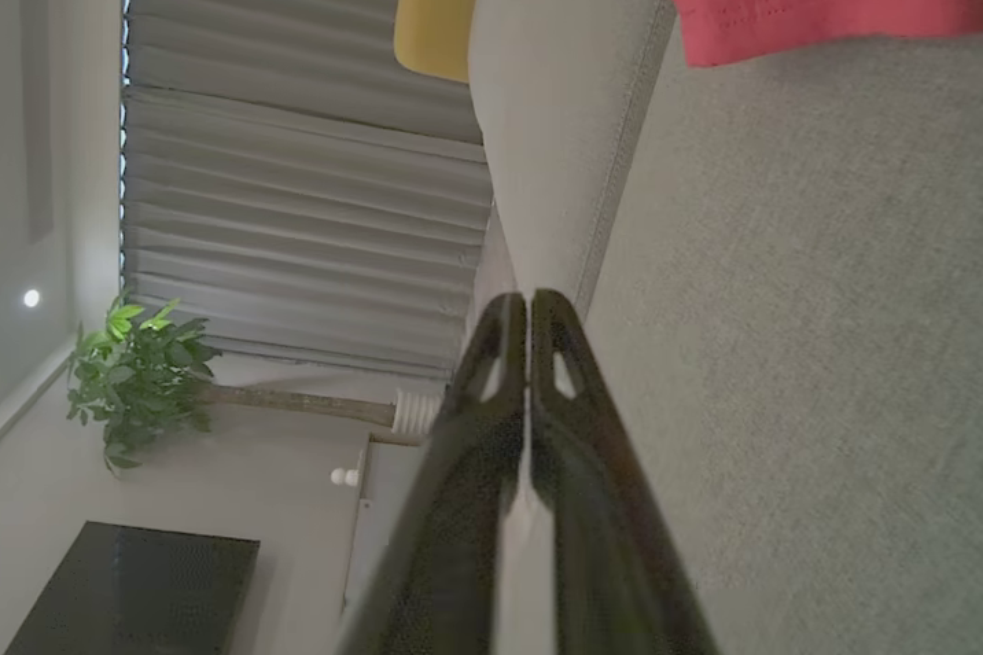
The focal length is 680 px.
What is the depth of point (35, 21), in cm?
320.3
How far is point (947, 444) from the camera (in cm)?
15.0
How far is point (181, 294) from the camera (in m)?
4.067
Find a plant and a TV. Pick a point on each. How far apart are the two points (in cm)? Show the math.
Plant: at (139, 364), depth ≈ 327.2 cm
TV: at (126, 628), depth ≈ 242.3 cm
Gap in the image plane ≈ 93.4 cm
Depth gap = 327.2 - 242.3 = 84.9 cm
Straight-line distance = √(gap in the image plane² + depth gap²) = √(93.4² + 84.9²) = 126.2 cm
